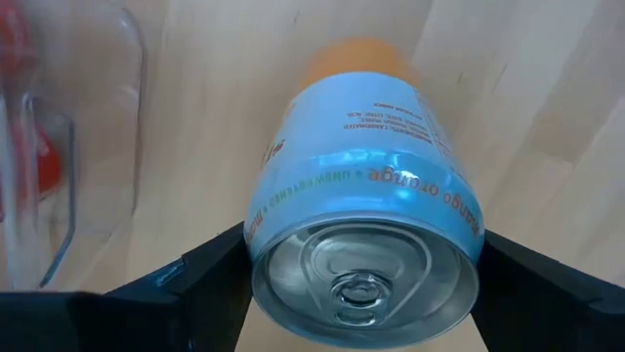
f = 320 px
distance from camera to the silver lid seen at (365, 286):
84mm
the silver lid seen at (365, 286) → point (414, 307) length:
19mm
measured depth of point (510, 89):
197mm
Euclidean point (275, 145)–point (112, 98):
142mm
proximity winner point (111, 279) vs point (349, 142):
Point (349, 142)
more distant: point (414, 307) or point (112, 98):
Point (112, 98)
less depth (point (217, 159) vs point (275, 145)):
Point (275, 145)
line length point (217, 159) to point (111, 279):
124mm
